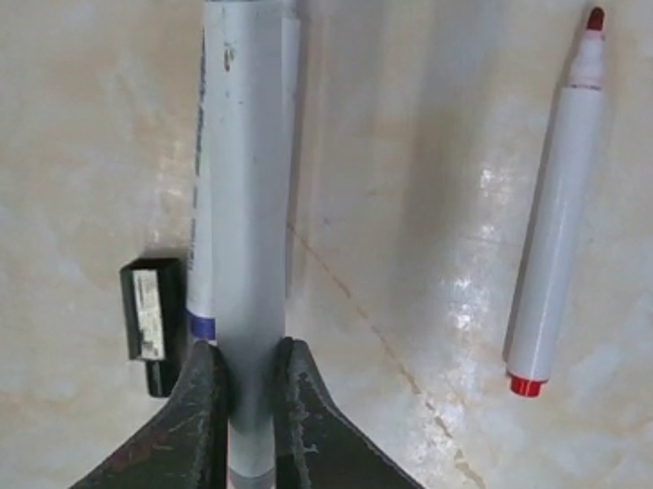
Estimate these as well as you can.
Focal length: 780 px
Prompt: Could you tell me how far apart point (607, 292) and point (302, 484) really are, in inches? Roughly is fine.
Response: 5 inches or so.

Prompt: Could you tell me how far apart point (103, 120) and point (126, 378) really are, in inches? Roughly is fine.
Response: 3 inches or so.

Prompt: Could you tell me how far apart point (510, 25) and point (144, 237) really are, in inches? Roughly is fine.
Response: 4 inches or so.

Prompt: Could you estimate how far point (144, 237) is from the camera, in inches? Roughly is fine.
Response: Its depth is about 8 inches.

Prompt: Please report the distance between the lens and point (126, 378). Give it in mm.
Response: Point (126, 378) sits about 200 millimetres away.

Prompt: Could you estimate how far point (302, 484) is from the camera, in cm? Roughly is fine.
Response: Estimated at 8 centimetres.

